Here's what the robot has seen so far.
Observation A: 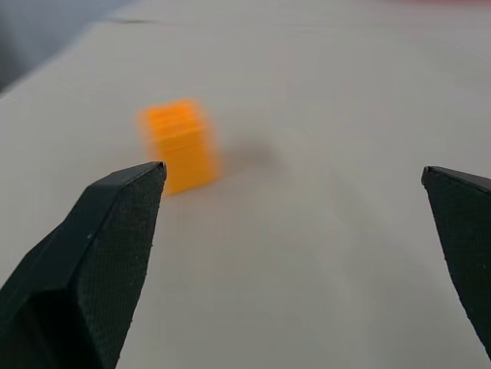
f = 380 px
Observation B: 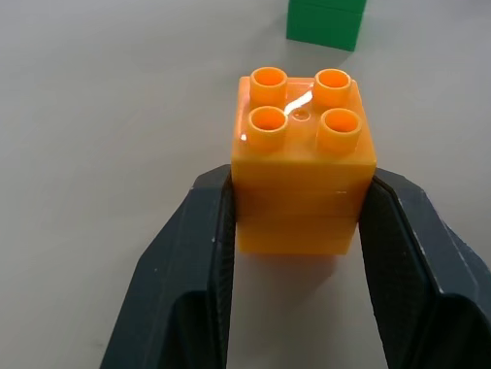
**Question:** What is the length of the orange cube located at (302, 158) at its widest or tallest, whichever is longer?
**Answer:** about 4.7 centimeters

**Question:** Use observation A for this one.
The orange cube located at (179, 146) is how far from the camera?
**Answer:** about 18.8 centimeters

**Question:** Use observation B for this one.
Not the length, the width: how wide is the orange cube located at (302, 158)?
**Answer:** about 3.1 centimeters

